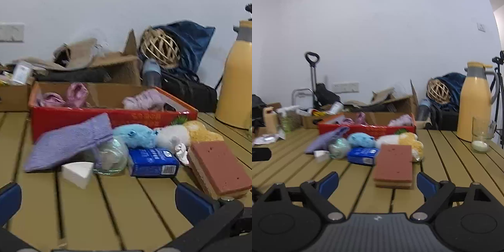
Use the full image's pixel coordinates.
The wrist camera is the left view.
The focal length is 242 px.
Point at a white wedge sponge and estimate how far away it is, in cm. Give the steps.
Position in the image: (78, 171)
Edges: (77, 161), (77, 186)
Apparent size = 186 - 161 = 25 px
True size: about 3.4 cm
Depth = focal length * true size / apparent size = 242 * 3.4 / 25 = 32.9 cm
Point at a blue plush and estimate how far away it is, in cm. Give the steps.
Position in the image: (134, 135)
Edges: (134, 124), (134, 148)
Apparent size = 148 - 124 = 24 px
True size: about 3.8 cm
Depth = focal length * true size / apparent size = 242 * 3.8 / 24 = 38.3 cm
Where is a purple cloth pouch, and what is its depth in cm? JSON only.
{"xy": [68, 141], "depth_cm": 34.8}
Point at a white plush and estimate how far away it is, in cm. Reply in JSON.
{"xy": [173, 136], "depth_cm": 40.2}
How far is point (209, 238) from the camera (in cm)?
6.3
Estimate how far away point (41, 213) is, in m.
0.259
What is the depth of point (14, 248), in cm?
6.2
